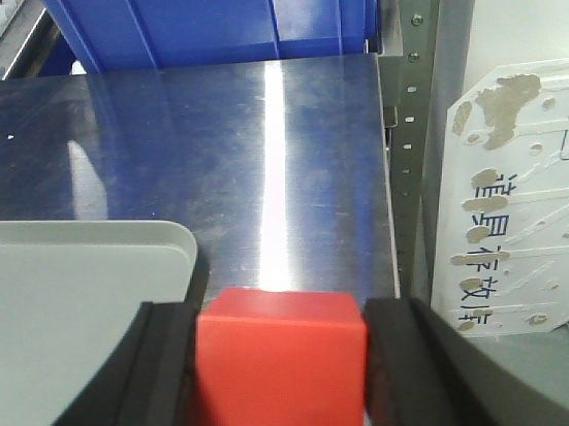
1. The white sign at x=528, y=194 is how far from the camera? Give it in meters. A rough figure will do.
About 0.86 m
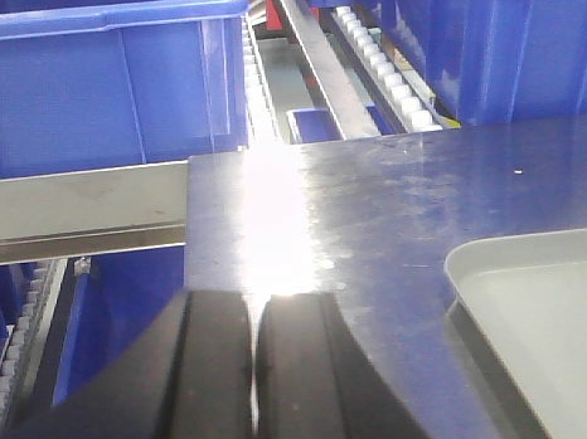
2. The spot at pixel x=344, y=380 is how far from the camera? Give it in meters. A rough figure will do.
About 0.10 m
